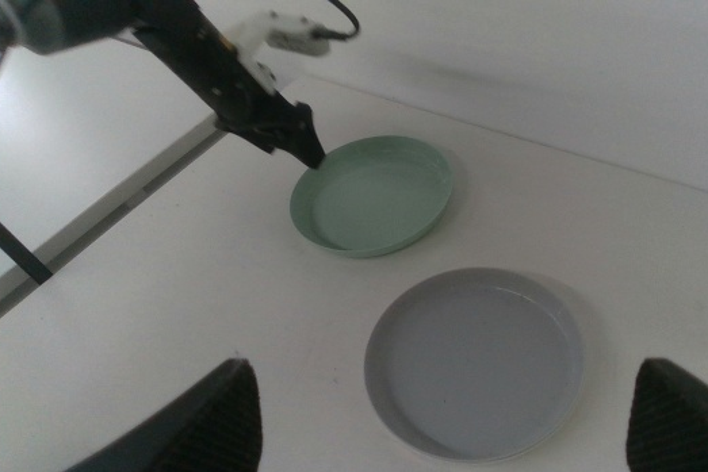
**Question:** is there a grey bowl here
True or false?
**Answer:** true

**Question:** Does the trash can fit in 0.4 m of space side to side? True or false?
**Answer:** The camera can't see the trash can from here.

